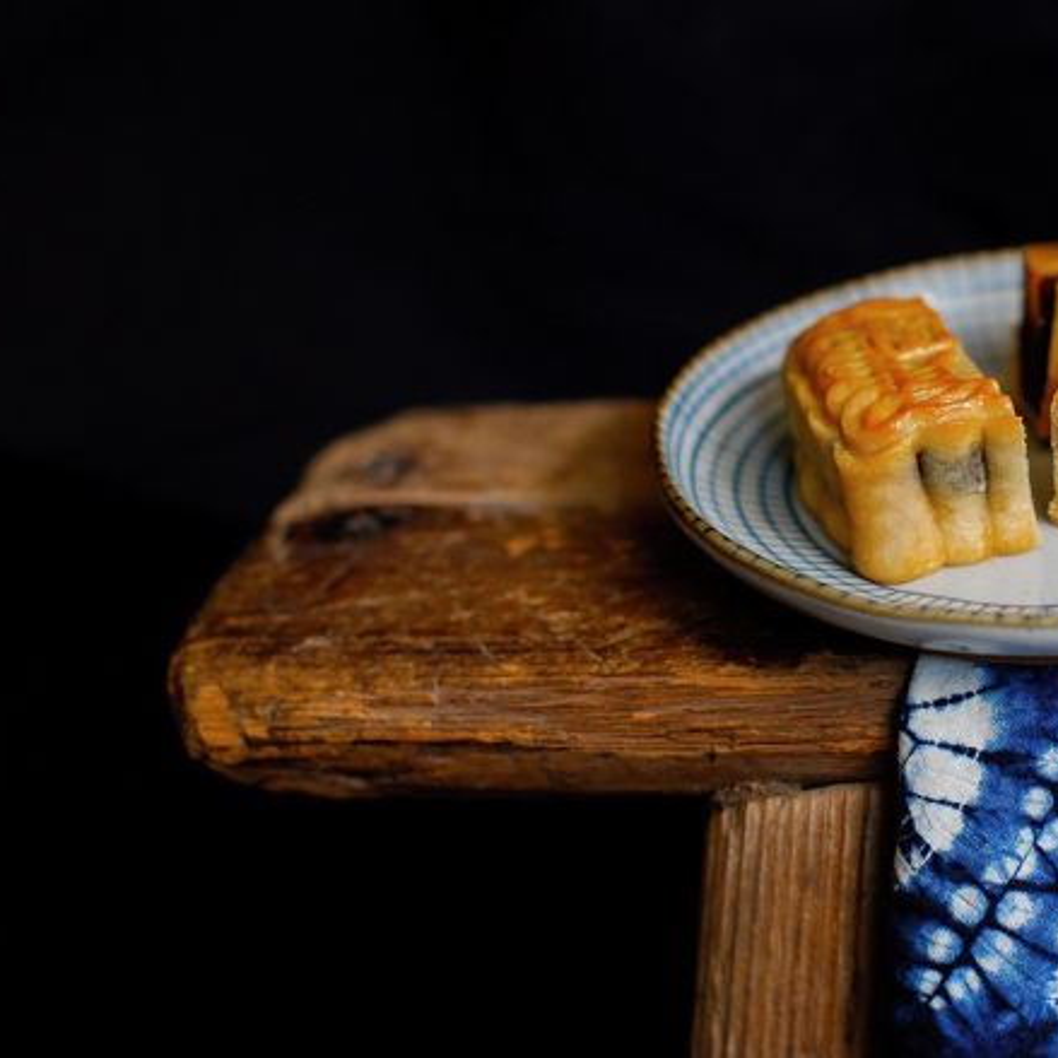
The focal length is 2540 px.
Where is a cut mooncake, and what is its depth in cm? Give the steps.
Location: (904, 442)
Opposite edges: (827, 316), (977, 560)
Size in pixels = √((977 - 827)² + (560 - 316)²) = 286 px
True size ≈ 5.6 cm
Depth = focal length · true size / size in pixels = 2540 · 5.6 / 286 = 49.7 cm
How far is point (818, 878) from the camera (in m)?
0.50
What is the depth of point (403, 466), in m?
0.60
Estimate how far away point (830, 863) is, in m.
0.50
